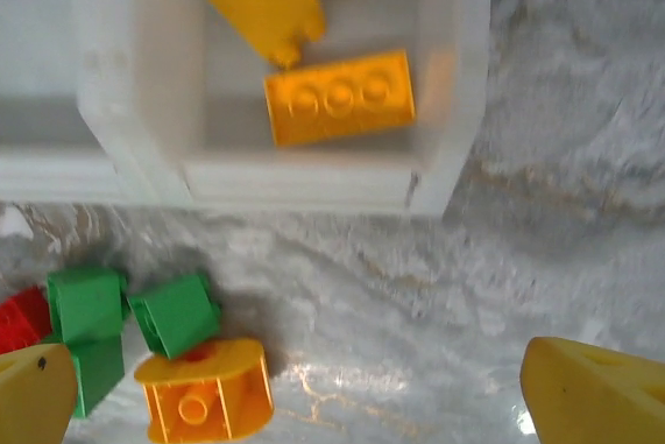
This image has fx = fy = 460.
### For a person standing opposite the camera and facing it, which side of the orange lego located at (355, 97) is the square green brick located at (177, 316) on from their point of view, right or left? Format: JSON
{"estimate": "right"}

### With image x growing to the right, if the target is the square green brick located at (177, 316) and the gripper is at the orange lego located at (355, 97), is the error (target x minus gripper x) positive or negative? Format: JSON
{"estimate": "negative"}

